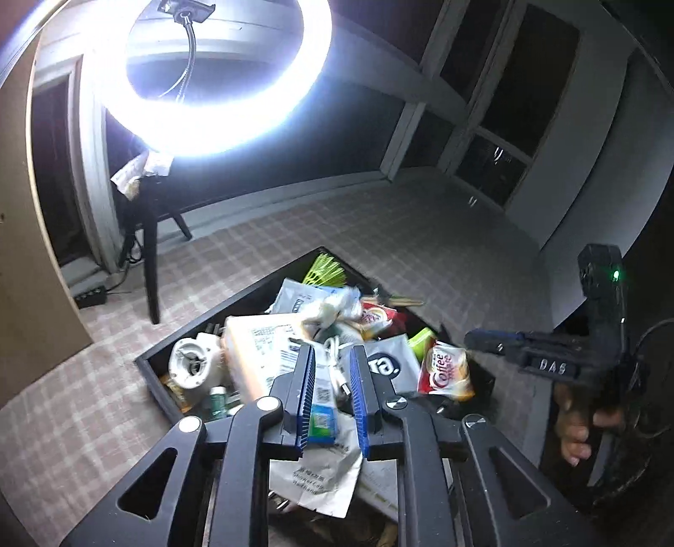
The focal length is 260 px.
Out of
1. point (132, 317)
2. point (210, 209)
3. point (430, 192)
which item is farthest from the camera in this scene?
point (430, 192)

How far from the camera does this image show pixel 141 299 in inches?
11.84

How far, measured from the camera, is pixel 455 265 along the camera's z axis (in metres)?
0.608

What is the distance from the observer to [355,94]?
0.537m

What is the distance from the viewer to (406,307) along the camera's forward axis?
36.9 centimetres

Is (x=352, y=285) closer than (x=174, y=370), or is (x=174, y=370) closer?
(x=174, y=370)

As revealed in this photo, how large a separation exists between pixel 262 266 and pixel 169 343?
0.699 feet

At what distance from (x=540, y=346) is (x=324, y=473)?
191 millimetres

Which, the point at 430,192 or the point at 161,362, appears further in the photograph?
the point at 430,192

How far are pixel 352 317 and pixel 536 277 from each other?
91.5 centimetres

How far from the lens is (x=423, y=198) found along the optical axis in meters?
0.883

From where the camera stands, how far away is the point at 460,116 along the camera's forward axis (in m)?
1.003

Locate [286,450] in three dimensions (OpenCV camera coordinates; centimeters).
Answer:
(-1.4, 4.8, 6.3)

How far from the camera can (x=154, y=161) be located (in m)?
0.215

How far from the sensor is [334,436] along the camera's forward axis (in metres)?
0.185

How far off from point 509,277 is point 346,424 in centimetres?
74.2

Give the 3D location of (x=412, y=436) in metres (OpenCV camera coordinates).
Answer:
(0.023, 0.043, 0.062)

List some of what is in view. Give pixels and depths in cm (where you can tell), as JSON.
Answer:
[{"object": "ring light", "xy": [201, 83]}, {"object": "red-and-white sachet", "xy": [443, 370], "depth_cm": 21.7}, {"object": "black container", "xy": [147, 366], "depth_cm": 20.6}]
